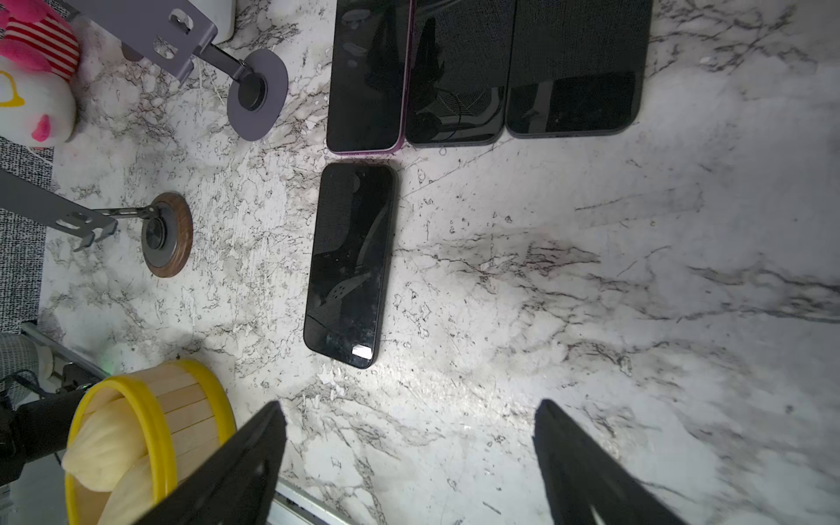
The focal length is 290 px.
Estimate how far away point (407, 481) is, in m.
0.21
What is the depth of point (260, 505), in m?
0.08
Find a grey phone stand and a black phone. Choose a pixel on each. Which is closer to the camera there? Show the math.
Grey phone stand: pixel (164, 31), depth ≈ 23.3 cm
Black phone: pixel (462, 39), depth ≈ 20.1 cm
Compare the depths: 20.1 < 23.3
Closer to the camera: black phone
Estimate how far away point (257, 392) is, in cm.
28.0
